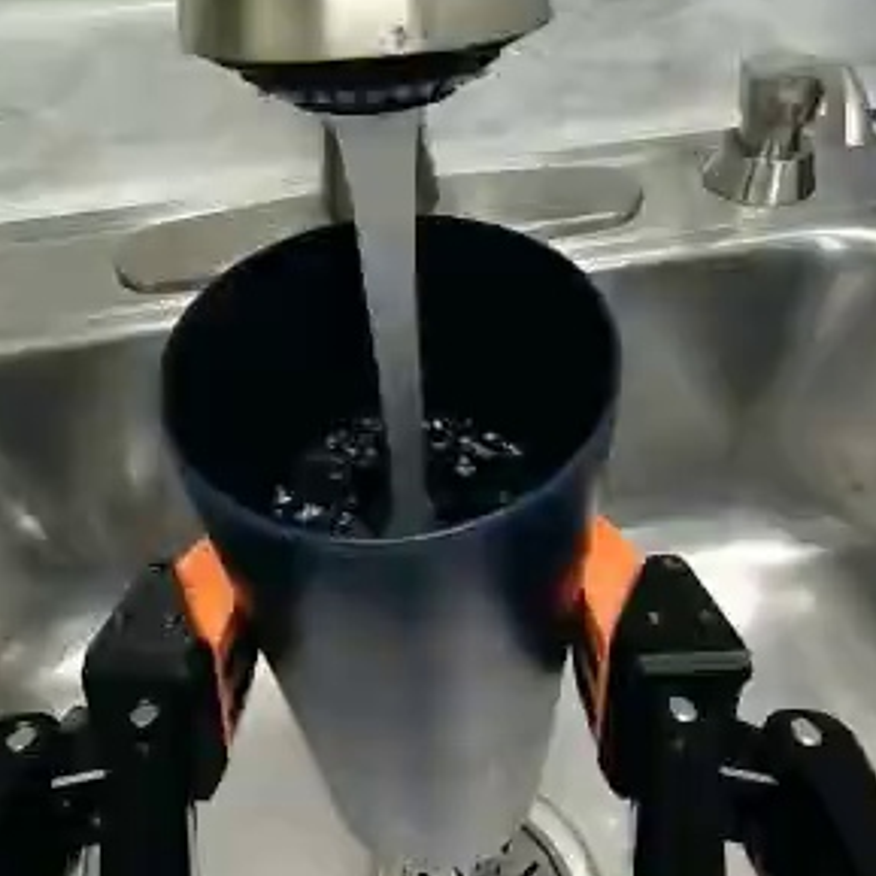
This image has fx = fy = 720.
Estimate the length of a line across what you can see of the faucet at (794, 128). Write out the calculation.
True size ≈ 6.7 cm
Edges: (767, 204), (820, 59)
Size in pixels = sqrt((820 - 767)^2 + (204 - 59)^2) = 154 px
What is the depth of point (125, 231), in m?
0.372
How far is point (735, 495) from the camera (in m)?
0.427
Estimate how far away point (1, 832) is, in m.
0.105
